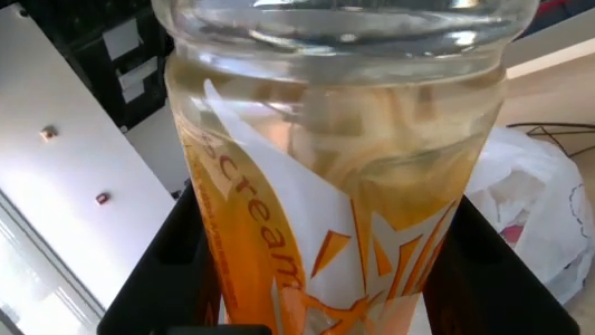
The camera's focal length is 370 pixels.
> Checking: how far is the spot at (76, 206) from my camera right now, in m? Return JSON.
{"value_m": 2.76}
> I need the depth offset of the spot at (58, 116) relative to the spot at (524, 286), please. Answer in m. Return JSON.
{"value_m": 2.65}
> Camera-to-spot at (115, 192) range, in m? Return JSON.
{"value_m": 2.85}
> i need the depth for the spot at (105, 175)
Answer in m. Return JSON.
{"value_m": 2.83}
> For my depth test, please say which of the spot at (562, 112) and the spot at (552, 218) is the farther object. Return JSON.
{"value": "spot at (562, 112)"}
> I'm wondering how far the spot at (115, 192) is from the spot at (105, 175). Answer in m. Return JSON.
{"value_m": 0.15}
